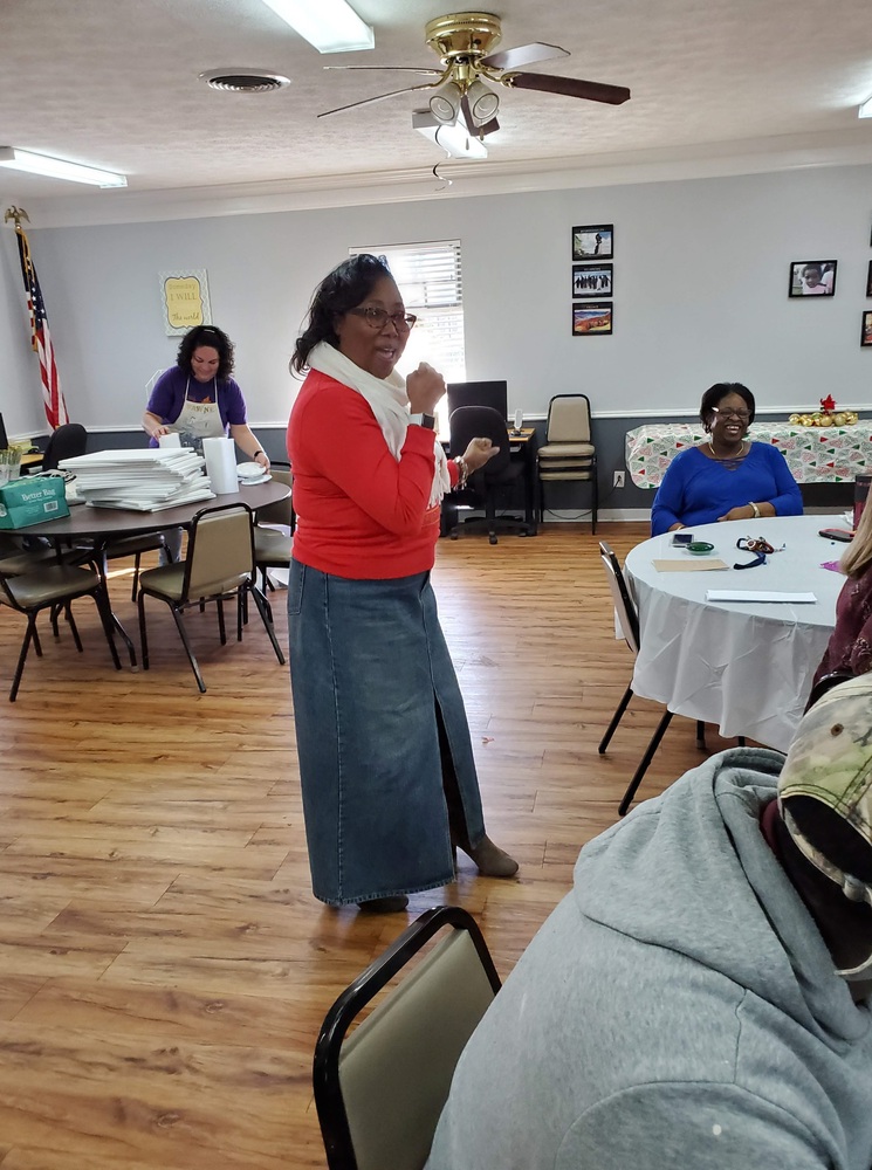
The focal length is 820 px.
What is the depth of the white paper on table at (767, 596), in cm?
217.8
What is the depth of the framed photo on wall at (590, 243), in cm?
630.9
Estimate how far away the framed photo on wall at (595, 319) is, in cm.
646.5
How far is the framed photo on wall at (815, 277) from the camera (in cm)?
608.2
